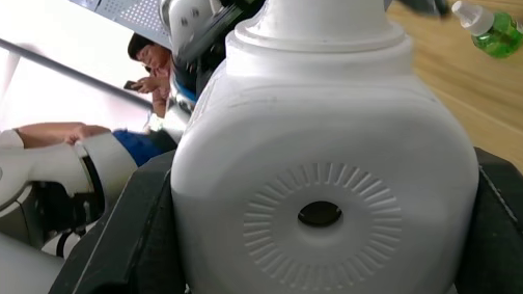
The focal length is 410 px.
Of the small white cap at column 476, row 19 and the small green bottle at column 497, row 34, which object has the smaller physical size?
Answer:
small white cap
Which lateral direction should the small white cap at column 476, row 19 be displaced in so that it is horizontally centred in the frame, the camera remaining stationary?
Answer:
left
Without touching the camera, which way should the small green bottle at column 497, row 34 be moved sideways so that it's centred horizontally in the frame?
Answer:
left
